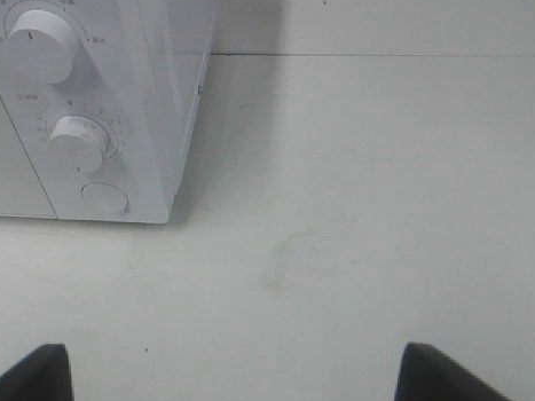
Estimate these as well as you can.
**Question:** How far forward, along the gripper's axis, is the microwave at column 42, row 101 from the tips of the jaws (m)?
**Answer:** 0.275 metres

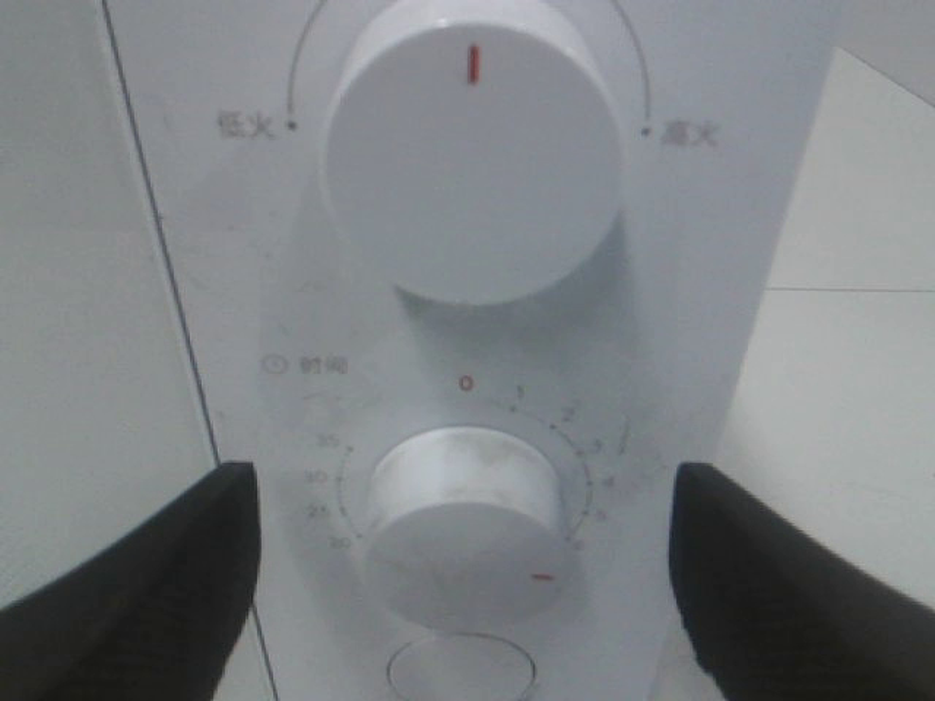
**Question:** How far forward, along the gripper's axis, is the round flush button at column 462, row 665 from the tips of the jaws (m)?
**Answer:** 0.035 metres

